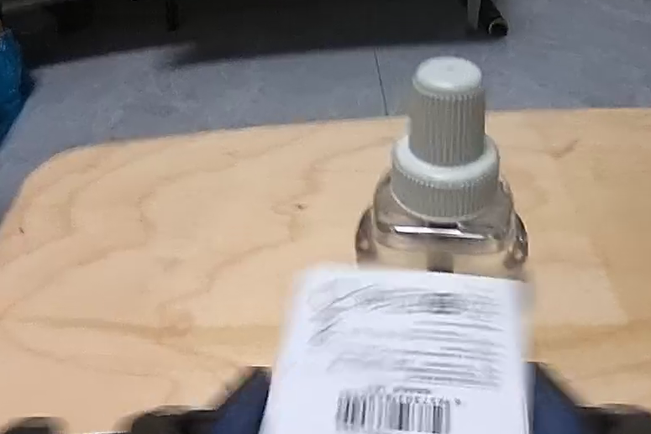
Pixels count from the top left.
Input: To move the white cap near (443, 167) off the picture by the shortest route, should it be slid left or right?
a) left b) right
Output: b)
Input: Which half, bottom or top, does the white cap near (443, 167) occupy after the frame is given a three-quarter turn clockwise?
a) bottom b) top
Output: b)
